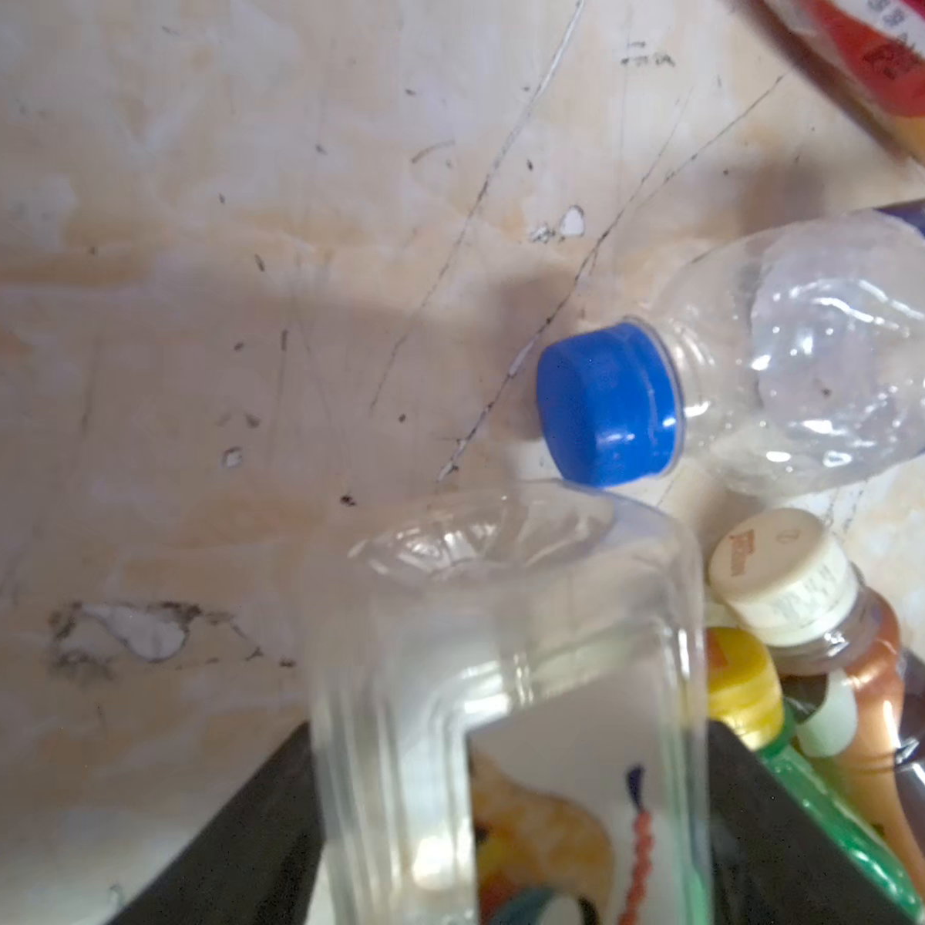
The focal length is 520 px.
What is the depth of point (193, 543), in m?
0.10
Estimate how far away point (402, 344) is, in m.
0.11
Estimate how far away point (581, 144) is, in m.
0.12
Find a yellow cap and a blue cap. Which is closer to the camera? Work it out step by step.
Yellow cap: at (745, 695), depth ~ 12.0 cm
Blue cap: at (606, 387), depth ~ 9.6 cm
Depths: 9.6 < 12.0
Closer: blue cap
